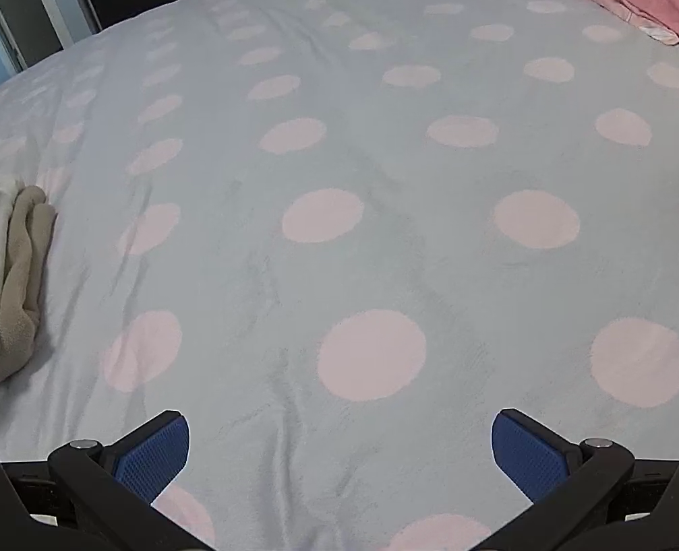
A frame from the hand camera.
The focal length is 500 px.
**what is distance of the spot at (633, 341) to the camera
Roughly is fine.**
It's roughly 29 cm from the lens.

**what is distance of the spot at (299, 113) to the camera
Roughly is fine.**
It's roughly 58 cm from the lens.

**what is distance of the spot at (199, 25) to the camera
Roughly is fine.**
It's roughly 98 cm from the lens.

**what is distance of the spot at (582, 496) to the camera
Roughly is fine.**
It's roughly 7 cm from the lens.

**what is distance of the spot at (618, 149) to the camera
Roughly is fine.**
It's roughly 44 cm from the lens.

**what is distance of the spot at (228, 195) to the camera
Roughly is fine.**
It's roughly 49 cm from the lens.

